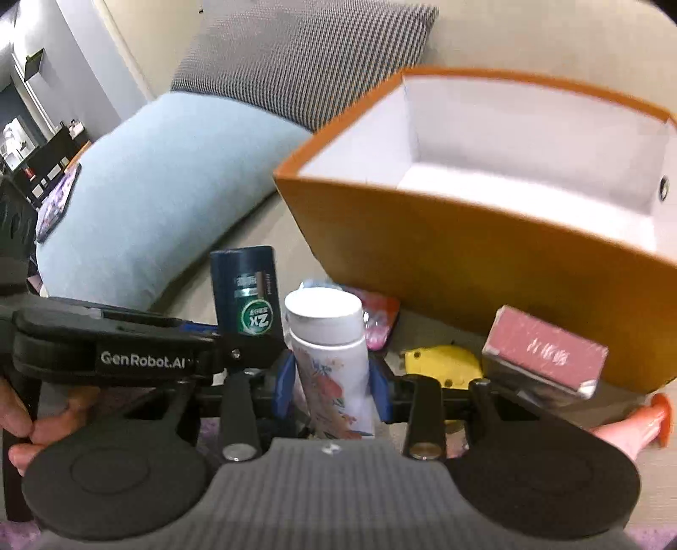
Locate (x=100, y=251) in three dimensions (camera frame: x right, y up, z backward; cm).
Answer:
(-27.6, 4.1, -28.1)

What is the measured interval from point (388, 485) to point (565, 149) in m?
0.323

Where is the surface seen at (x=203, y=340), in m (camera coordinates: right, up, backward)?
(-0.063, -0.025, -0.134)

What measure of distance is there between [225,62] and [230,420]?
589mm

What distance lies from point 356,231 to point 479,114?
21.4 centimetres

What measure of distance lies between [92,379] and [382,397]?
0.367 feet

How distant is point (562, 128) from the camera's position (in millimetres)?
211

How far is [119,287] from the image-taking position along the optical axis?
0.292 meters

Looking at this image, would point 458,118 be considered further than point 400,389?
Yes

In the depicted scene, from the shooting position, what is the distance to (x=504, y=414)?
0.241 feet

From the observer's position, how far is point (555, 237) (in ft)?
0.352

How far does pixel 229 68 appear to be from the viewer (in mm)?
431

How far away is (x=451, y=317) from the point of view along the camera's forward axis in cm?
20.8

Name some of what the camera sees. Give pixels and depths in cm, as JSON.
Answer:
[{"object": "white bottle", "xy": [328, 351], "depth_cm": 10.9}]

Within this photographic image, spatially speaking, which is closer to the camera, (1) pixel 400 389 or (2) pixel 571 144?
(1) pixel 400 389

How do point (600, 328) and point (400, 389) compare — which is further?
point (600, 328)

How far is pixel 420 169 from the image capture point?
0.346m

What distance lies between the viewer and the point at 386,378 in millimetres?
100
